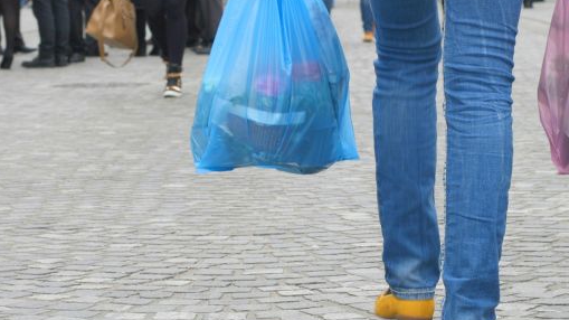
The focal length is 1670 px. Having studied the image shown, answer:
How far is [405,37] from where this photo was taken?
4.09m

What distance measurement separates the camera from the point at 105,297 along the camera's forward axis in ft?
16.2

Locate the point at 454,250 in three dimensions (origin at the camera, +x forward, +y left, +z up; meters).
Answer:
(3.82, -0.39, -0.21)

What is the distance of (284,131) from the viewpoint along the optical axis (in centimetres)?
435

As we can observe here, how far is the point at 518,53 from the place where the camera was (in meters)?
14.8

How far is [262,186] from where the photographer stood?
736cm

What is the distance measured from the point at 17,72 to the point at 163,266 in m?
9.85

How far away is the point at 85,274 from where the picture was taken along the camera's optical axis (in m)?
5.33

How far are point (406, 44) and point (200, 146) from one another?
67 centimetres

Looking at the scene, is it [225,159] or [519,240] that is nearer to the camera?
[225,159]

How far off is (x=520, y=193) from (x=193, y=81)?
6.69m

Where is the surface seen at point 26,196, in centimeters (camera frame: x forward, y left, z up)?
(725, 112, -16)

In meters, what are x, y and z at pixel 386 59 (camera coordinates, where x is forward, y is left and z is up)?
(4.15, -0.25, 0.25)

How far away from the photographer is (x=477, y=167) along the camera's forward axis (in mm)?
3811

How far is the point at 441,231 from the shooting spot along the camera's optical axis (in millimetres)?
5839

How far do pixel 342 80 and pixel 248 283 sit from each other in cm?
95

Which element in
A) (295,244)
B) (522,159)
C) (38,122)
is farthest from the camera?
(38,122)

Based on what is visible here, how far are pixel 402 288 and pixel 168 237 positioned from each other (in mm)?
1949

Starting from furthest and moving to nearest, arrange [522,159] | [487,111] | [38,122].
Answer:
[38,122] → [522,159] → [487,111]

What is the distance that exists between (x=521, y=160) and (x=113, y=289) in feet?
11.4

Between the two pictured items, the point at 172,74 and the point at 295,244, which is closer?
the point at 295,244

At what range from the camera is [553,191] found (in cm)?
700

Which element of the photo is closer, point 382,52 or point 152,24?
point 382,52
